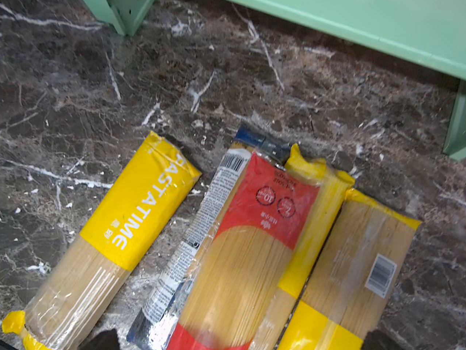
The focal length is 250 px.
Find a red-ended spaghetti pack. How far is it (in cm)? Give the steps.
Pixel: (243, 262)
Edges: (196, 280), (264, 312)
Span in pixels = √((264 - 196)² + (312 - 280)²) = 75 px
Real span ≈ 7.4 cm
Distance from the camera = focal length × real span / span in pixels = 250 × 7.4 / 75 = 24.7 cm
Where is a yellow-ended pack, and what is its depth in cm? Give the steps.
Pixel: (60, 316)
Edges: (79, 235), (129, 274)
Span in pixels = √((129 - 79)² + (274 - 235)²) = 63 px
Real span ≈ 7.3 cm
Distance from the camera = focal length × real span / span in pixels = 250 × 7.3 / 63 = 29.0 cm
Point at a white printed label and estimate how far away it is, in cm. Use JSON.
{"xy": [236, 159], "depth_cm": 30.3}
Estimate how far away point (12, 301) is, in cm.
30.0
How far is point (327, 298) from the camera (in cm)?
26.8
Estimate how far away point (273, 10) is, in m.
0.240
